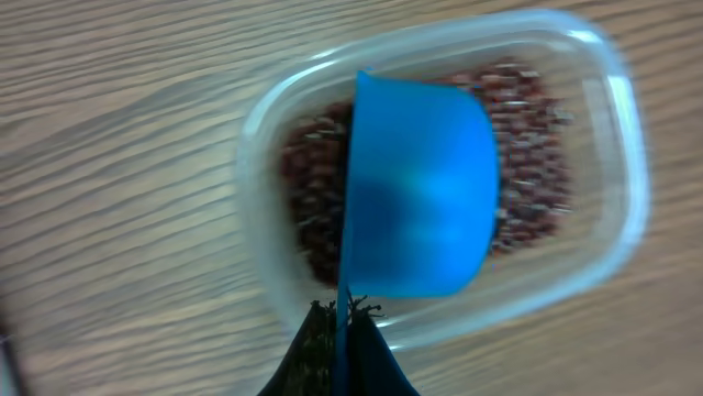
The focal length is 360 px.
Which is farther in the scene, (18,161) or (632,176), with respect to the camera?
(632,176)

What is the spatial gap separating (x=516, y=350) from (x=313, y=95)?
0.203m

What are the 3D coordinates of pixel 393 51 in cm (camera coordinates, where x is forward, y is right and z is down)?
(20.1, 2.6, -8.2)

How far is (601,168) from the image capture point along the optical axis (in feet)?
0.730

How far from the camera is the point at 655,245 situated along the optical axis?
0.232 meters

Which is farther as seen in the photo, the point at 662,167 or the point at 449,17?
the point at 662,167

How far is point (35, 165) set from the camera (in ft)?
0.611

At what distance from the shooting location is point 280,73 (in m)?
0.196

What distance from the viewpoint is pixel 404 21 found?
7.93 inches

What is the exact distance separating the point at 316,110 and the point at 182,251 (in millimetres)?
109

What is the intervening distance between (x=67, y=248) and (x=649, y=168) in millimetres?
350

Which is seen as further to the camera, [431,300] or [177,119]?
[431,300]

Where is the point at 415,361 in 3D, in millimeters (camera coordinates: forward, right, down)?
(220, 42, 102)

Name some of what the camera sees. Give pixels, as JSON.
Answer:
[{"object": "blue scoop", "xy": [423, 187]}]

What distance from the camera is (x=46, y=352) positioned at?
0.195 meters

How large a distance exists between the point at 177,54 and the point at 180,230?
95mm

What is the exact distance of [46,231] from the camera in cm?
19.0

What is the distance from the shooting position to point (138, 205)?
19.4 cm
